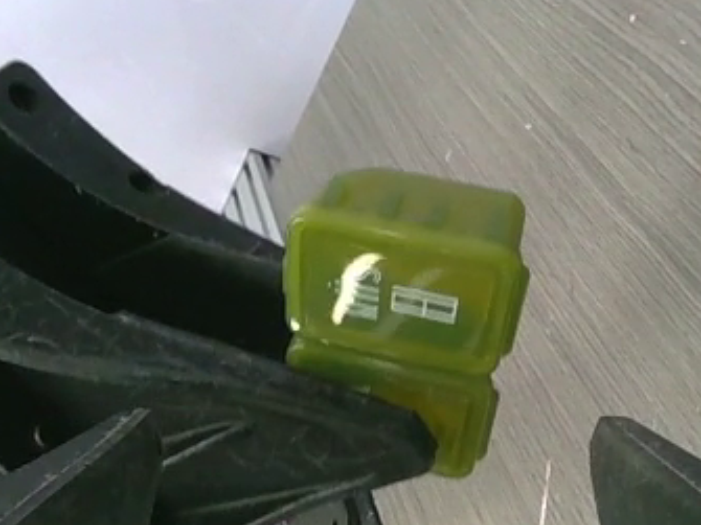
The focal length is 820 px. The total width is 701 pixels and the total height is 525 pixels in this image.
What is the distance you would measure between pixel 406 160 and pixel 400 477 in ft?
1.25

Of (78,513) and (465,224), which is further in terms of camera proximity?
(465,224)

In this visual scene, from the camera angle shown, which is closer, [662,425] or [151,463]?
[151,463]

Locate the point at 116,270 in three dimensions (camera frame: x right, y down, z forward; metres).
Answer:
(-0.054, 0.002, 0.193)

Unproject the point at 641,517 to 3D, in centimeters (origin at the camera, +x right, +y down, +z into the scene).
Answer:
(4.3, 3.7, 11.6)

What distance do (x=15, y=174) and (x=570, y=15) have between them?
304mm

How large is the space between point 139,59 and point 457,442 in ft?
1.99

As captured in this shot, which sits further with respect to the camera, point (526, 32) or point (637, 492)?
point (526, 32)

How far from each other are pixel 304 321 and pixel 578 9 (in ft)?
1.01

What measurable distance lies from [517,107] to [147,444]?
33.1cm

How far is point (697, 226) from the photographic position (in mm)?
311

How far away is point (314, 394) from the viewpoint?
155 mm

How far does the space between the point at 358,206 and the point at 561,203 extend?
0.26 metres

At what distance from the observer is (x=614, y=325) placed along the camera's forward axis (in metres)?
0.34

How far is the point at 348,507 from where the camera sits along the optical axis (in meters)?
0.48

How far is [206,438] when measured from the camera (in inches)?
6.43

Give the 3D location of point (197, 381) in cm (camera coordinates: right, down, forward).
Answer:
(-2.9, 2.3, 15.4)

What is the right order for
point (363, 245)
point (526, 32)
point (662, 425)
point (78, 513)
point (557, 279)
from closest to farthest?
point (78, 513), point (363, 245), point (662, 425), point (557, 279), point (526, 32)

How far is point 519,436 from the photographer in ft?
1.22

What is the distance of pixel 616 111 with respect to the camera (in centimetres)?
36.5

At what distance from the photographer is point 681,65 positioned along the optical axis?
1.106ft

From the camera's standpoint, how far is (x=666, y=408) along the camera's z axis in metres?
0.30

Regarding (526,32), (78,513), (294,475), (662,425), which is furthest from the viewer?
(526,32)
